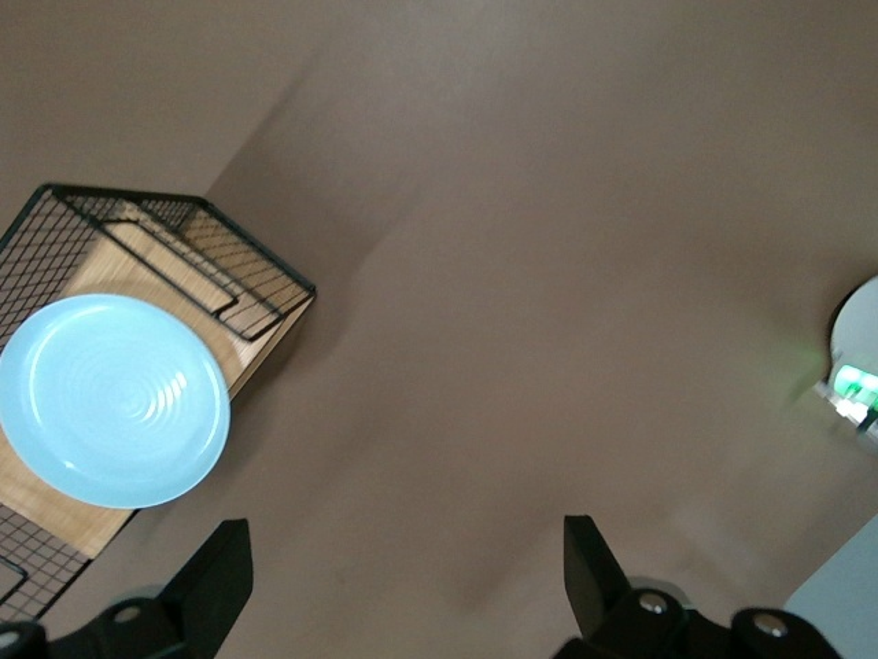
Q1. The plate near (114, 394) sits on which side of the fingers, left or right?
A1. left

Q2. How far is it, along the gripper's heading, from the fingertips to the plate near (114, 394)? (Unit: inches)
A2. 10.7 inches

